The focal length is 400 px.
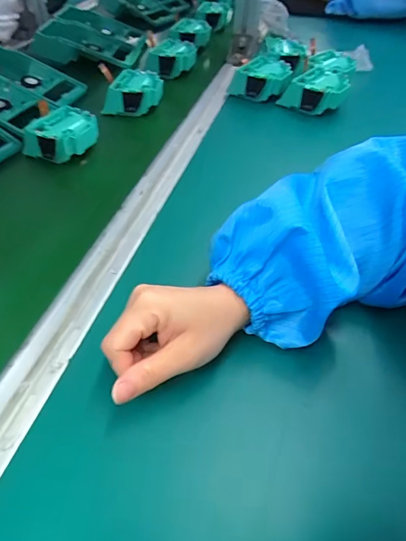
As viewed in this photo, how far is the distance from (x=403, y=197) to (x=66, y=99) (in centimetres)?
50.4

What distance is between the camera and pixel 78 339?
31.1 centimetres

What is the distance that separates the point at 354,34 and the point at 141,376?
2.874 ft

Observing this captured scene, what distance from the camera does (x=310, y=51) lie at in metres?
0.661

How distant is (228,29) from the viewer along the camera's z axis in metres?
0.842

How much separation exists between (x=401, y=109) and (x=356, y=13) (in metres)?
0.250

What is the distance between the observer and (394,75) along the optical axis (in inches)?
35.65

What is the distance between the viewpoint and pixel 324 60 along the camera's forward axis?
625 millimetres

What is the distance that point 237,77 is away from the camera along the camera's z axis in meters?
0.586

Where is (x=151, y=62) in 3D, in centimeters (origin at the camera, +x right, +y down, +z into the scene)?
(-8.8, -34.8, 65.7)

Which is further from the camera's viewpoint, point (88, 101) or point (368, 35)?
point (368, 35)

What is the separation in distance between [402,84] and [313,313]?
853 mm

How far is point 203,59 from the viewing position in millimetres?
762

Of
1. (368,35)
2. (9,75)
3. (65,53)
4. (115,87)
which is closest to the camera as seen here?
(115,87)

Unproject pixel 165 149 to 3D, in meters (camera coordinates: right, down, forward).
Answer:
(-0.048, -0.152, 0.500)

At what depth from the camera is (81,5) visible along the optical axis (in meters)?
0.958

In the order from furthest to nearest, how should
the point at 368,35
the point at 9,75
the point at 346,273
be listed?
the point at 368,35 → the point at 9,75 → the point at 346,273

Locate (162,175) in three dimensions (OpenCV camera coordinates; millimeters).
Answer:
(-47, -110, 459)

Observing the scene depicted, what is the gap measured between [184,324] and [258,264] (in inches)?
2.68

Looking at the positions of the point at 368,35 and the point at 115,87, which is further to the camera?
the point at 368,35

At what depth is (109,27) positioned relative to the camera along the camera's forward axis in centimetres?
75.7

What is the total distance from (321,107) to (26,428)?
0.529 metres

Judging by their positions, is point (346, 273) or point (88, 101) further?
point (88, 101)
